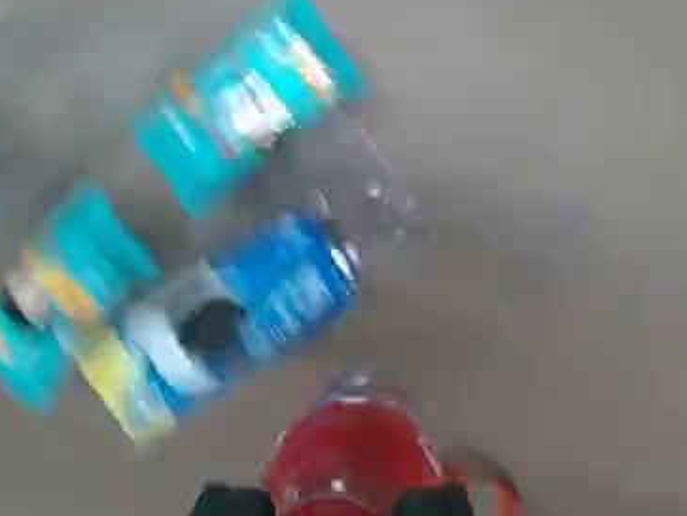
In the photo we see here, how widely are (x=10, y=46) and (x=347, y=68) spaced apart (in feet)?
0.903

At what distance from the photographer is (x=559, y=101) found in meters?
0.494

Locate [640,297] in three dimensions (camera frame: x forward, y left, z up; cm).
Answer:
(51.5, -21.4, -2.9)

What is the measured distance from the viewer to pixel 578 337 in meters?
0.526

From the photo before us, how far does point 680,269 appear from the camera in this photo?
0.509 metres

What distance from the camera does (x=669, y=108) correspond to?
0.488 m

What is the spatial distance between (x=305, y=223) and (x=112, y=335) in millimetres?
143

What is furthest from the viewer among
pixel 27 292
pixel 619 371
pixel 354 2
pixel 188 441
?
pixel 188 441

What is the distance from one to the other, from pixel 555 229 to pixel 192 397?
27.3cm

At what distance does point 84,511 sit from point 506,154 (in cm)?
43.5

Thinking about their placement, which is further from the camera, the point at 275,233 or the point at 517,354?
the point at 517,354

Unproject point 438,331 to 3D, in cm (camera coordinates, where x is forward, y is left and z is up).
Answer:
(53.5, -7.0, -5.5)

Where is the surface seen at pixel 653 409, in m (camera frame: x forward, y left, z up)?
(0.531, -0.232, -0.113)

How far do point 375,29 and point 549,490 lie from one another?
14.38 inches

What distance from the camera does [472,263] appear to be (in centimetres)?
52.3

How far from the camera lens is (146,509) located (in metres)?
0.589

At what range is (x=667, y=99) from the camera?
0.487 metres

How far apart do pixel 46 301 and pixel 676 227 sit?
412 millimetres

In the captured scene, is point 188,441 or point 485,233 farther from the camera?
point 188,441

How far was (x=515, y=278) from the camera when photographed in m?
0.522

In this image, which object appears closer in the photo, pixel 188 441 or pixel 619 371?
pixel 619 371

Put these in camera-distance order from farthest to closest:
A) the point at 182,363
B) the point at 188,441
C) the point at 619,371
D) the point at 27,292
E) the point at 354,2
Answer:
the point at 188,441, the point at 619,371, the point at 354,2, the point at 182,363, the point at 27,292

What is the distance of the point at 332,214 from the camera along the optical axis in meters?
0.525
